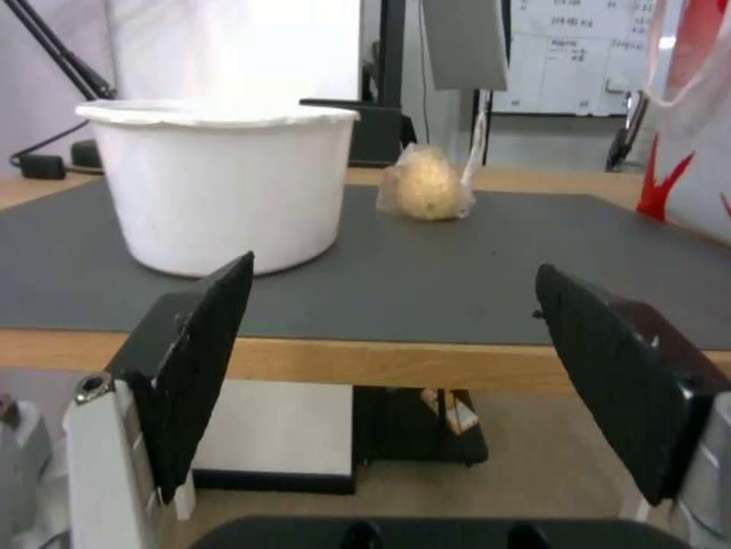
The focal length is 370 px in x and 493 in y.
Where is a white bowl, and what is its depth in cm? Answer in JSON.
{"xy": [214, 184], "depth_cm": 26.2}
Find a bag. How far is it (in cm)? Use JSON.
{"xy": [686, 189], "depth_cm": 42.7}
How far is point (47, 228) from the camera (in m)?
0.375
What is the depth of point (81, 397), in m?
0.077
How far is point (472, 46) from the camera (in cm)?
174.6
